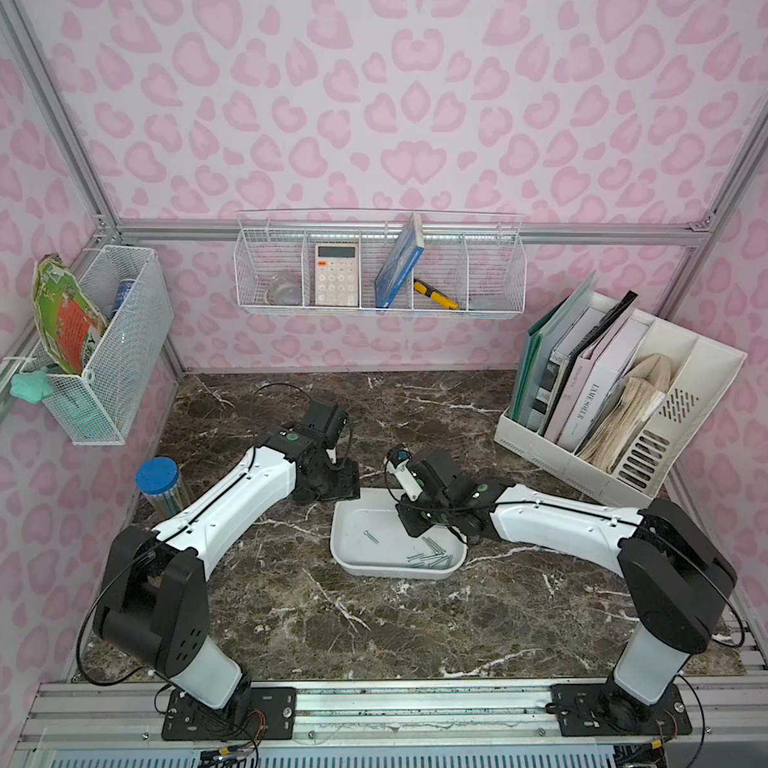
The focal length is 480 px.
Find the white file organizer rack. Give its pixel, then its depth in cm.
(662, 412), 105.4 cm
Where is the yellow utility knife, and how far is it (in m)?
(420, 287), 1.005 m
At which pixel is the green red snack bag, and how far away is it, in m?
(67, 318), 0.768 m
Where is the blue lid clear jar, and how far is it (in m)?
(157, 477), 0.794 m
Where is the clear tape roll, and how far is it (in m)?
(280, 294), 0.956 m
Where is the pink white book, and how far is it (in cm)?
(608, 356), 88.9 cm
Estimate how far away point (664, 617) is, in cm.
47.3
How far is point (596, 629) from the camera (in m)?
0.830
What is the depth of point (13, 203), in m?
0.736
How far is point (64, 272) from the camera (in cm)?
74.2
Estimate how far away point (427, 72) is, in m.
0.788
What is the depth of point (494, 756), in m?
0.716
